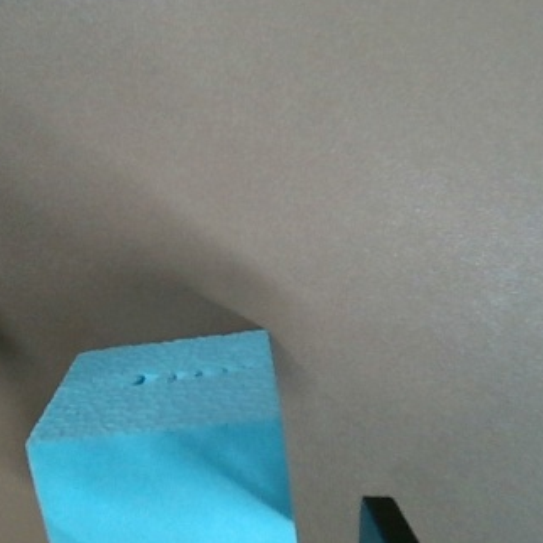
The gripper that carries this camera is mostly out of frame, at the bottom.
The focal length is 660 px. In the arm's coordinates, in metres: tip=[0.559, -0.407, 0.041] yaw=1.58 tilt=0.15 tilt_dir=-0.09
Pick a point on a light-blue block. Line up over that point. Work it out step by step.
Light-blue block: pixel (171, 521)
Going straight down, the gripper lands at: (168, 529)
Offset right in the image: about 0.001 m
Offset up in the image: about 0.009 m
Image right, in the arm's axes = (cos(yaw), sin(yaw)) = (cos(1.58), sin(1.58)) = (-0.009, 1.000)
Image up, in the arm's axes = (-sin(yaw), cos(yaw)) = (-1.000, -0.009)
Move = offset right * image right + offset up * image up = 0.001 * (-0.009, 1.000) + 0.009 * (-1.000, -0.009) = (-0.009, 0.001) m
Goal = tip + move = (0.559, -0.407) + (-0.009, 0.001) = (0.550, -0.406) m
Distance to move = sqrt((-0.009)^2 + 0.001^2) = 0.009 m
Lined up already (within 0.02 m)? 0.009 < 0.02, so yes
